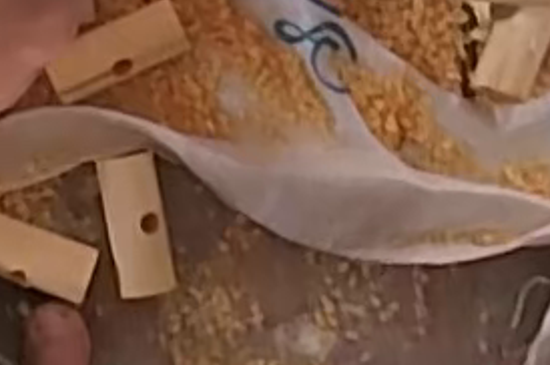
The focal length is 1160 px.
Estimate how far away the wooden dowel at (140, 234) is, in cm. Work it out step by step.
Edges: (123, 157), (148, 297)
Physical size ≈ 7.6 cm
Size in pixels = √((148 - 123)² + (297 - 157)²) = 142 px
Depth = focal length · physical size / size in pixels = 1160 · 7.6 / 142 = 62.1 cm
